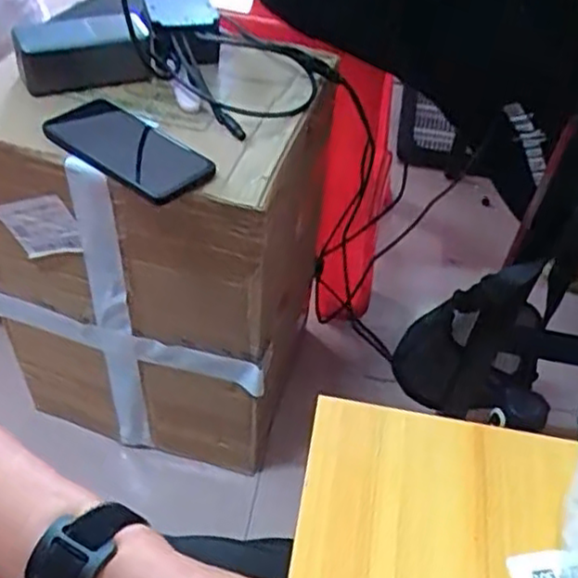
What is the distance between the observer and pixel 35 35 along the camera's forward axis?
66.0cm

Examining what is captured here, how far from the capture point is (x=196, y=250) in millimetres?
651

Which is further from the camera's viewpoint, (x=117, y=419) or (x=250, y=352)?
(x=117, y=419)

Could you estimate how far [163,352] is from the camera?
2.584 ft

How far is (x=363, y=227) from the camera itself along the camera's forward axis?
3.197 feet

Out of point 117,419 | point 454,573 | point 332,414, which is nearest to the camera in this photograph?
point 454,573

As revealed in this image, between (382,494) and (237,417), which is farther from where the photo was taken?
(237,417)

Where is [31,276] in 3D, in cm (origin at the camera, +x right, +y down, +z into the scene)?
(-28.5, -1.3, 75.4)

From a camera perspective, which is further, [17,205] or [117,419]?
[117,419]

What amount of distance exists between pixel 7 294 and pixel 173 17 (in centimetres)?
36.1

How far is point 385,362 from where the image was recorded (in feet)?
3.44

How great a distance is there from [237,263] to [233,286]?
0.04 meters

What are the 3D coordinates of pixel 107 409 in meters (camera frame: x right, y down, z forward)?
(-0.243, 0.161, 0.904)

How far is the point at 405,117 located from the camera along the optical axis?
138.0cm

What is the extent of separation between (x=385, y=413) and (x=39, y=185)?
0.41 meters

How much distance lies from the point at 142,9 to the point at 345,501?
55.0cm

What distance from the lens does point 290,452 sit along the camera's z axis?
101.2 centimetres

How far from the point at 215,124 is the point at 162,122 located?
52mm

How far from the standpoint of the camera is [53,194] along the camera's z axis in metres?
0.65

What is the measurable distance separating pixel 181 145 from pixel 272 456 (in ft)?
1.78

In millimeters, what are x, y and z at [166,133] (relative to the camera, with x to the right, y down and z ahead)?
(-117, -148, 658)

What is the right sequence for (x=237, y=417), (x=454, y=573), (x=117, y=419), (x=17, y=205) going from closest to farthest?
(x=454, y=573)
(x=17, y=205)
(x=237, y=417)
(x=117, y=419)

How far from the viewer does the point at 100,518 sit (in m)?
0.30
